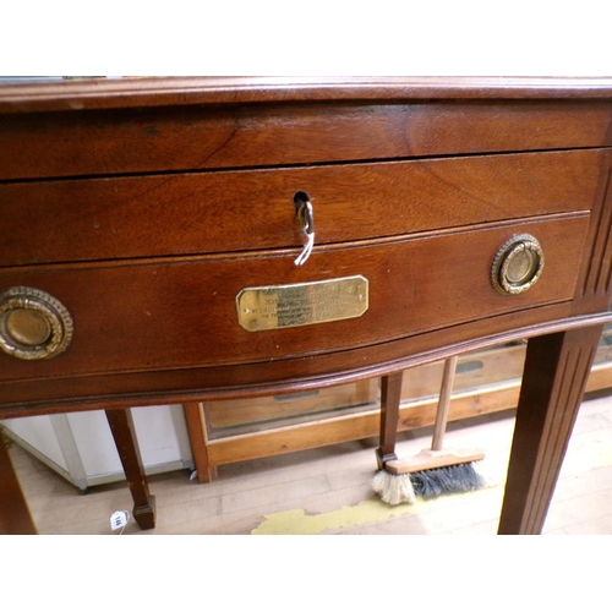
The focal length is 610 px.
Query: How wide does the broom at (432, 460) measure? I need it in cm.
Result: 25 centimeters.
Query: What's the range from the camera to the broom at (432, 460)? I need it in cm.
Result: 166 centimeters.
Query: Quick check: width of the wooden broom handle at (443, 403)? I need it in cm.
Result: 3 centimeters.
